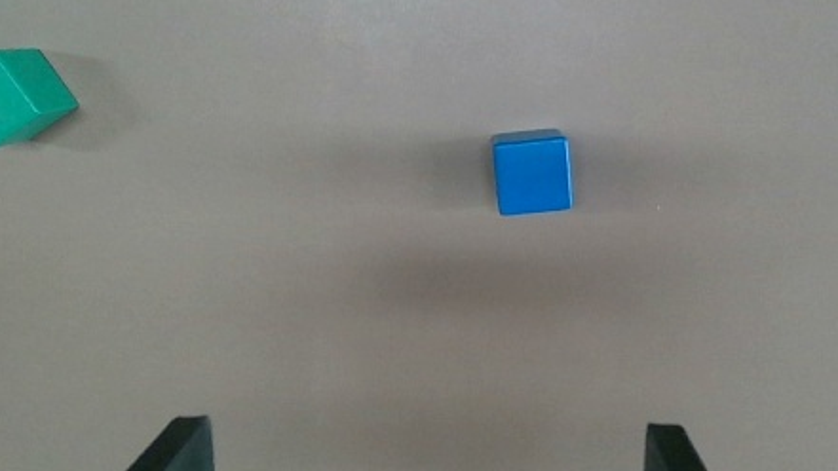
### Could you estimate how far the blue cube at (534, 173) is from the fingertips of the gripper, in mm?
About 338 mm.

